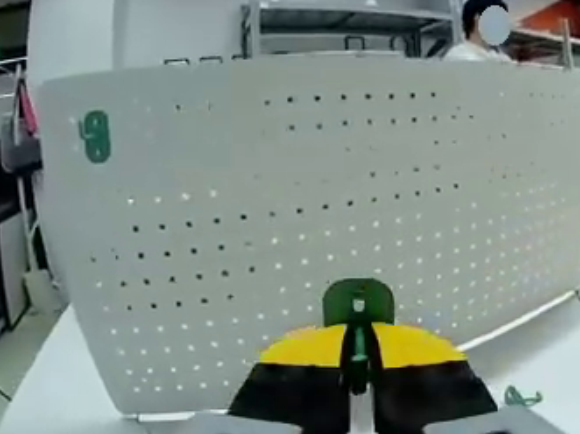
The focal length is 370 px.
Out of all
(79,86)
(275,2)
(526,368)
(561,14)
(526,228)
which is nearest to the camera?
(79,86)

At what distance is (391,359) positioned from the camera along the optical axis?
8.5cm

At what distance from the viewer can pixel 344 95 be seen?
33.3cm

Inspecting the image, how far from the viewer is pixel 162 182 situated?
1.041 ft

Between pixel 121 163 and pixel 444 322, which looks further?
pixel 444 322

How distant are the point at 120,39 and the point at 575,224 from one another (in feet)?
9.233

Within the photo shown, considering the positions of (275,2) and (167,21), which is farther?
(167,21)

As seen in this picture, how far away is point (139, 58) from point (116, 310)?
2609 mm

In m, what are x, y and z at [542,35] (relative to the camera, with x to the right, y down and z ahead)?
(2.254, -1.579, 2.466)

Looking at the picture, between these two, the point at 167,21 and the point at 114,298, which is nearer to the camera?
the point at 114,298

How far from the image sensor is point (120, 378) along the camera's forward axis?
0.351m

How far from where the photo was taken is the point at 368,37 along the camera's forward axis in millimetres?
2755

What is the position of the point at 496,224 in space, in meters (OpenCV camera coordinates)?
(0.252, 0.017, 0.407)

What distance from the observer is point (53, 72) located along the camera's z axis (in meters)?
2.051

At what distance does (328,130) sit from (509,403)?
34.9 cm

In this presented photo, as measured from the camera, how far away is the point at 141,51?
7.914 ft

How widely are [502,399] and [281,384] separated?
0.378 meters

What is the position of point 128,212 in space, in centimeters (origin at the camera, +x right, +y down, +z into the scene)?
(-14.8, 0.1, 31.7)

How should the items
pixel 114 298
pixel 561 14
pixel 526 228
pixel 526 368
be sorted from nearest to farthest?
1. pixel 114 298
2. pixel 526 368
3. pixel 526 228
4. pixel 561 14

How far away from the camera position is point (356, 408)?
0.375 meters

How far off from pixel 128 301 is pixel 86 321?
58 mm

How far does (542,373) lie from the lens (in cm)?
34.4

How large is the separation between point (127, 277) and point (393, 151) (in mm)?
291
